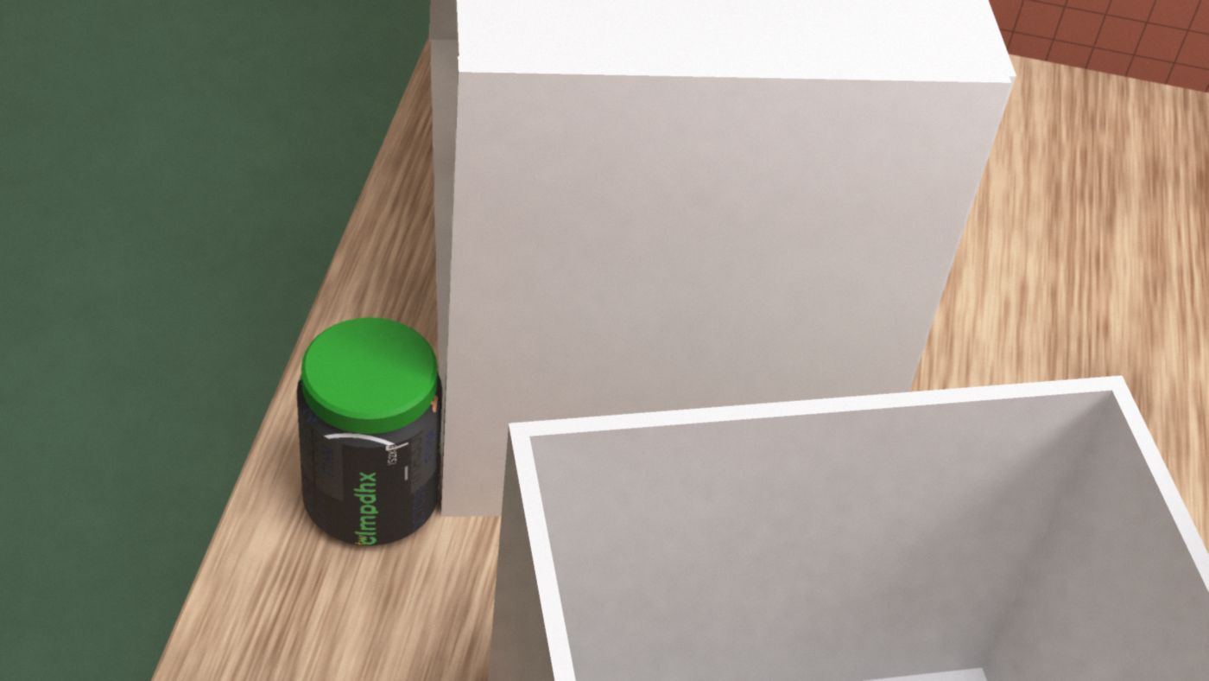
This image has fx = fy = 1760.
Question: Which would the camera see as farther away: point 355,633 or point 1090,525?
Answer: point 355,633

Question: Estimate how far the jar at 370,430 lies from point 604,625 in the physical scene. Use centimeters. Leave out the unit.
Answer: 14.7

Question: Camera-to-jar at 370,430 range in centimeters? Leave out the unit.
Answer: 84.1

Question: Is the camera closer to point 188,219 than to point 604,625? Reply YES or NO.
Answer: NO

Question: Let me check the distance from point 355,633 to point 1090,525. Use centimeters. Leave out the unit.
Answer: 35.9

